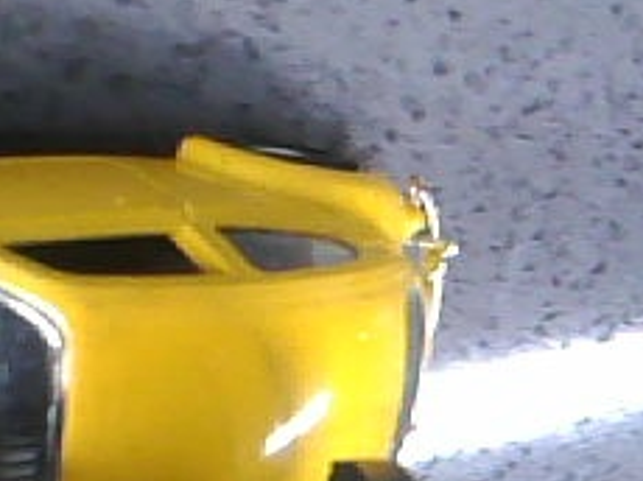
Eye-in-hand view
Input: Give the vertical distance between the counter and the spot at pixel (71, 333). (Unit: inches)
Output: 1.2 inches
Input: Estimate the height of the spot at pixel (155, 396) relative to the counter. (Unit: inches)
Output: 1.3 inches
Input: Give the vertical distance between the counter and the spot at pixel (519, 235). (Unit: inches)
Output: 0.0 inches
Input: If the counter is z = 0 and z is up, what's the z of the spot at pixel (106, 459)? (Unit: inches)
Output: 1.3 inches
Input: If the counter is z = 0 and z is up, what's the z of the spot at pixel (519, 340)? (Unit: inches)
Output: 0.0 inches
